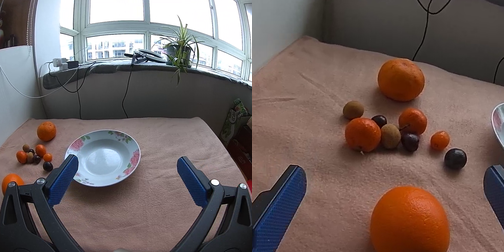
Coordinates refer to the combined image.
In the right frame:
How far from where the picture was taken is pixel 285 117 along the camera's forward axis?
28.4 cm

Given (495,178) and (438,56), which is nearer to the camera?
(495,178)

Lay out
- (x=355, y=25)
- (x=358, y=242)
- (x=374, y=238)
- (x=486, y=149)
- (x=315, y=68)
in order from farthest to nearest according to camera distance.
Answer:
1. (x=355, y=25)
2. (x=315, y=68)
3. (x=486, y=149)
4. (x=358, y=242)
5. (x=374, y=238)

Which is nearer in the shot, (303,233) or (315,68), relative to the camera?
(303,233)

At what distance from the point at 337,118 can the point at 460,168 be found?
0.554ft

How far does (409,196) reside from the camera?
0.172m

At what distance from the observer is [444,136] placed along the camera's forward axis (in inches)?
11.07

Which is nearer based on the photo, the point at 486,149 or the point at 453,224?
the point at 453,224

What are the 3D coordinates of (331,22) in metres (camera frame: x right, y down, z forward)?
(-0.129, -0.272, 0.565)

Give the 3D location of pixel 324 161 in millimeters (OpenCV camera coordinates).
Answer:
(-59, 39, 246)

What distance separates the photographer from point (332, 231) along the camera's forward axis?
0.190 m

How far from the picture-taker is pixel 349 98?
336 millimetres

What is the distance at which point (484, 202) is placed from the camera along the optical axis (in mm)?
231

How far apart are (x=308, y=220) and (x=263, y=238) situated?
13.2 centimetres

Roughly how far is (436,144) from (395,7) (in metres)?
0.386

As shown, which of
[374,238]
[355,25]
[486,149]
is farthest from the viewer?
[355,25]

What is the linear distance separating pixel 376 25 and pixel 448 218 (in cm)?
48.7

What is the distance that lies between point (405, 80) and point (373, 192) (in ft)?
0.553

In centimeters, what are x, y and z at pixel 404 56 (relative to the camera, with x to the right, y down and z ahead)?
(7.0, -18.3, 58.1)

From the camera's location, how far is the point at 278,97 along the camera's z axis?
30.9cm

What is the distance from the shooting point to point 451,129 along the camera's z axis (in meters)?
0.321

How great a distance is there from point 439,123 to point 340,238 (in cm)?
21.5

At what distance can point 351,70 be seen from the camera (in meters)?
0.392
